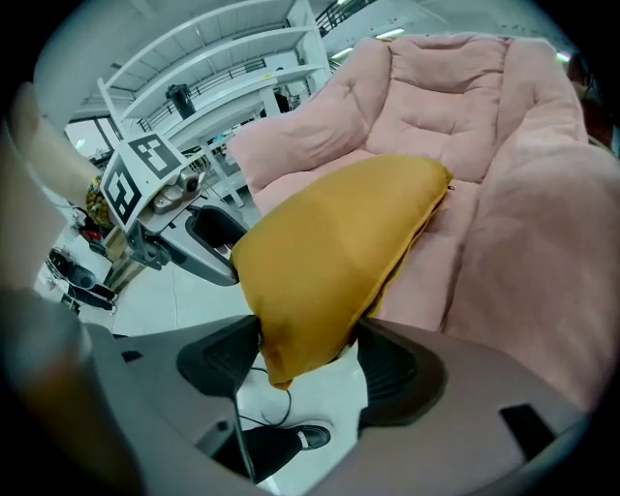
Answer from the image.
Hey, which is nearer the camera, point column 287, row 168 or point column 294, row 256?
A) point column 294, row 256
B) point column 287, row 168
A
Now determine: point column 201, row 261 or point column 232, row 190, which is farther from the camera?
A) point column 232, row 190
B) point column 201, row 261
A
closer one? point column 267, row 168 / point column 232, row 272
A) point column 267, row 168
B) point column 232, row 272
B
